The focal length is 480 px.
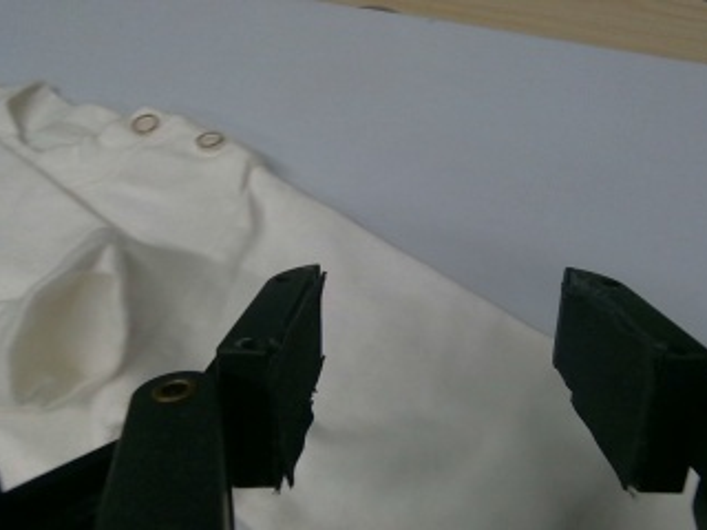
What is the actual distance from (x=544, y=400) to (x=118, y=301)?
15.8 centimetres

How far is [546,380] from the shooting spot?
0.154 m

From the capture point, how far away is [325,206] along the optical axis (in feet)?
0.682

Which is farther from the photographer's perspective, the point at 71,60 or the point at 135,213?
the point at 71,60

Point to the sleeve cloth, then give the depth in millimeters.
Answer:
(412, 365), 166 millimeters

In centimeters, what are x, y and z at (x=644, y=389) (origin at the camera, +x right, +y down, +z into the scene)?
(4.3, 1.8, 6.7)

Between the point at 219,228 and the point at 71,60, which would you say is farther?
the point at 71,60

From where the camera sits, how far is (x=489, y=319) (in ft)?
0.556

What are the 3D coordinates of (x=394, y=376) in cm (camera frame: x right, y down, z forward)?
(1.4, 3.8, 16.4)

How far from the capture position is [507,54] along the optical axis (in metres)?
0.248

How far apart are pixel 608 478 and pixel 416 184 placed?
13.2cm

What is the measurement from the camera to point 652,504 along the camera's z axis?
0.132 metres

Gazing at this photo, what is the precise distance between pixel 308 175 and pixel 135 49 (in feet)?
0.518

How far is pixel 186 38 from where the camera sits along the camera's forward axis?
29.5cm

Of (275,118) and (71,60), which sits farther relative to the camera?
(71,60)

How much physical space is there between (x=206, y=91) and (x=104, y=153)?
0.212 ft

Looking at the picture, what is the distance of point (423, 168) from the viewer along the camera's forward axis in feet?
0.704

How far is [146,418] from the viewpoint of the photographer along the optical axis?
0.209ft
